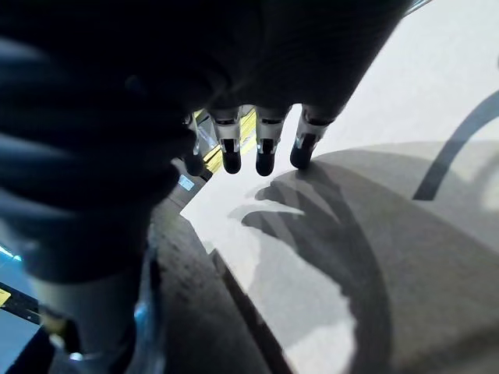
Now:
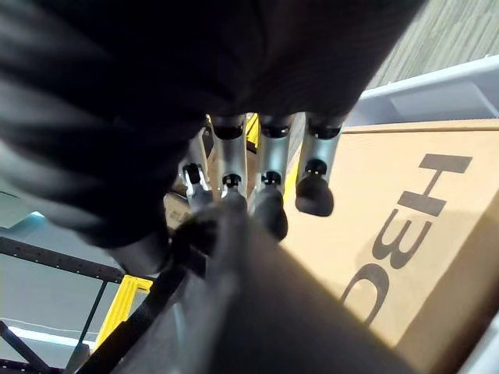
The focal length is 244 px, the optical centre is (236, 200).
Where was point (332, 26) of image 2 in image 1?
on the gripper
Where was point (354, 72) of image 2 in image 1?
on the gripper
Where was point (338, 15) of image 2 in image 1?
on the gripper
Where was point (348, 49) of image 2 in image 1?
on the gripper
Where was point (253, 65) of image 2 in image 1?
on the gripper
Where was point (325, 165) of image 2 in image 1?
moved
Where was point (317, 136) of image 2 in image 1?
on the gripper
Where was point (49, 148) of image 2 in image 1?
on the gripper
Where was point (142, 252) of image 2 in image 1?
on the gripper
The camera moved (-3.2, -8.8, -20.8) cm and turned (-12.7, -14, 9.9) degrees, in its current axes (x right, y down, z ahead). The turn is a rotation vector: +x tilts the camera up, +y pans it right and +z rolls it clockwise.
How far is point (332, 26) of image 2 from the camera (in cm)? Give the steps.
Same point in image 1: it moves with the camera, so can't triangulate
Depth ~ 6.2 cm
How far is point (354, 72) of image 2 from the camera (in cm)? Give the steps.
Same point in image 1: it moves with the camera, so can't triangulate
Depth ~ 7.7 cm
